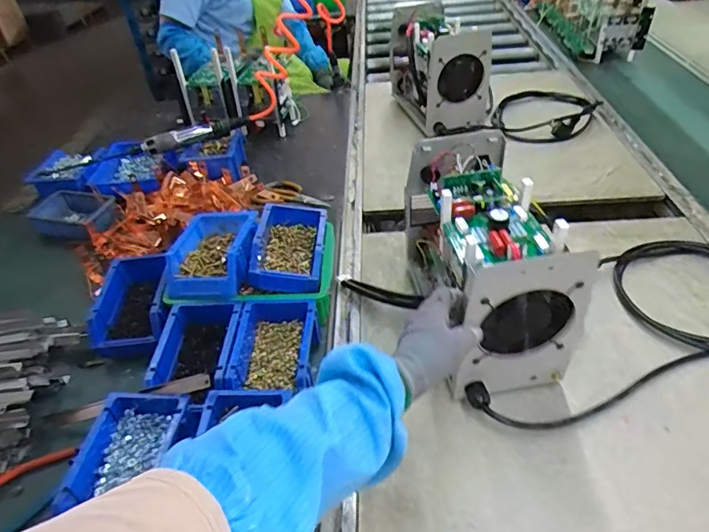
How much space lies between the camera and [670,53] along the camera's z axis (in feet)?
4.901

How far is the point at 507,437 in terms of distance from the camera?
0.615m

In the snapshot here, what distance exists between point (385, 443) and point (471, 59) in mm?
971

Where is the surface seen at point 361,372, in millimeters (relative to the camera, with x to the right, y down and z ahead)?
(6, 92, 431)

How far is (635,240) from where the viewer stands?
87.4 centimetres

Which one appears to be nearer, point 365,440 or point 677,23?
point 365,440

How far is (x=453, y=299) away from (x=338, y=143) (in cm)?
75.2

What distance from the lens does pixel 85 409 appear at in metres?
0.637

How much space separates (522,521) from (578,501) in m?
0.070

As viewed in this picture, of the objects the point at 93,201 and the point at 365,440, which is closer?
the point at 365,440

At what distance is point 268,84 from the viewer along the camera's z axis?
1124mm

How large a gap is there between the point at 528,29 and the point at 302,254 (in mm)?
1557

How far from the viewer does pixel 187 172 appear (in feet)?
3.373

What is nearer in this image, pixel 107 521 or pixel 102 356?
pixel 107 521

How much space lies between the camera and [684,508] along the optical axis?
53.8cm

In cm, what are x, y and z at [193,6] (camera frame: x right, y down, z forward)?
(-45.0, -72.5, 138.8)

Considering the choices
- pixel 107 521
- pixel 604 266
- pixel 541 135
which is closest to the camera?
pixel 107 521

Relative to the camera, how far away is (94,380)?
71.8 centimetres

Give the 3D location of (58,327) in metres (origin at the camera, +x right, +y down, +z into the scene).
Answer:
(-0.453, 0.094, 0.761)

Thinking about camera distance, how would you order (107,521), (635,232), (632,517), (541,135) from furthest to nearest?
(541,135)
(635,232)
(632,517)
(107,521)

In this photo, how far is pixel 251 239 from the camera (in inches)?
28.32

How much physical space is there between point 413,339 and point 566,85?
1.220 meters

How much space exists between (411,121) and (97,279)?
840 millimetres
